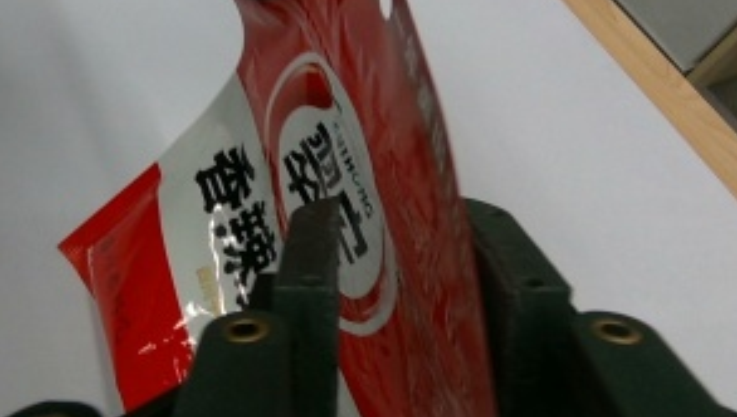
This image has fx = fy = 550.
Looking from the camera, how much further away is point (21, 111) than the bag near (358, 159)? 16.6 cm.
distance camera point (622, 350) 6.8 cm.
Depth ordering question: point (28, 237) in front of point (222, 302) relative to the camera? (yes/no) No.
